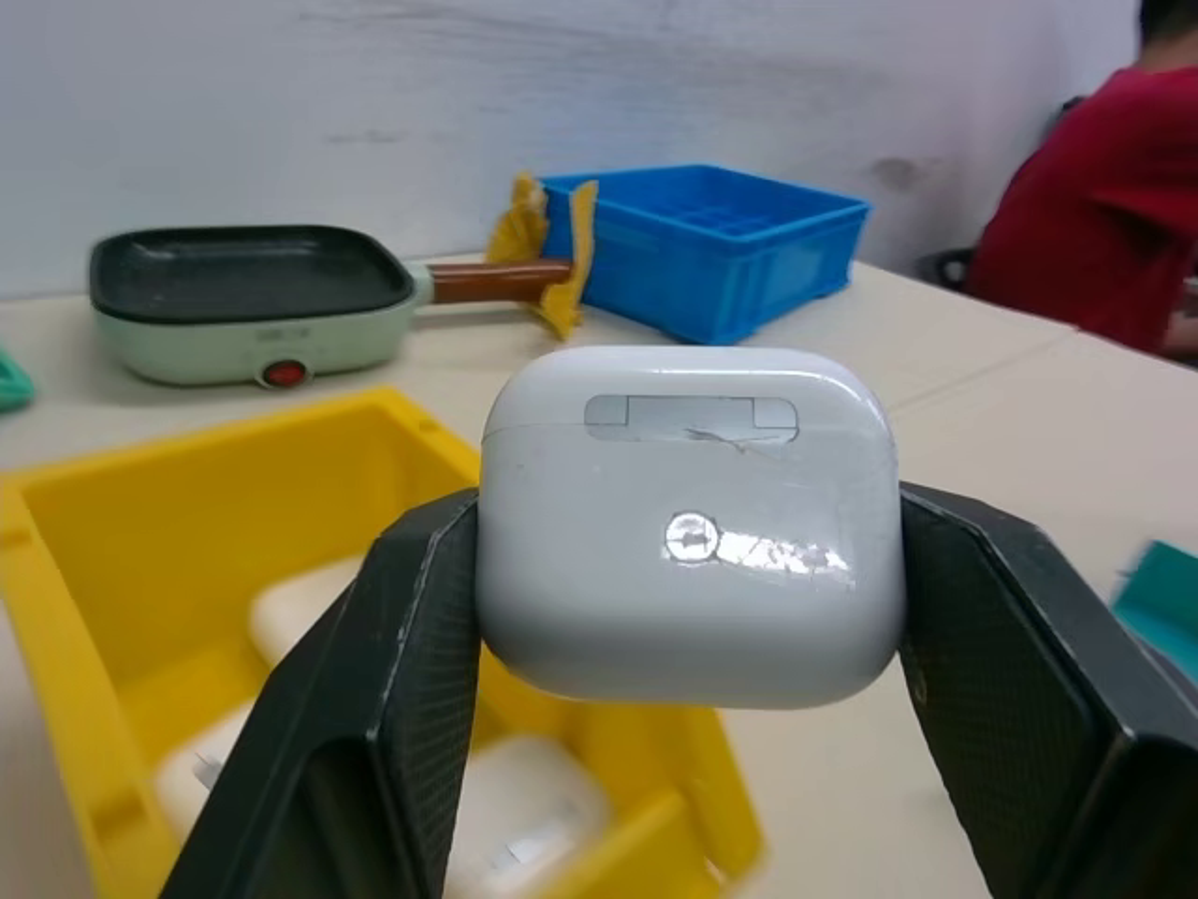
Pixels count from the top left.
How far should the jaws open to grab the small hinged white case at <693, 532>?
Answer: 5.1 cm
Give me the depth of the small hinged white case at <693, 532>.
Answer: 8.7 cm
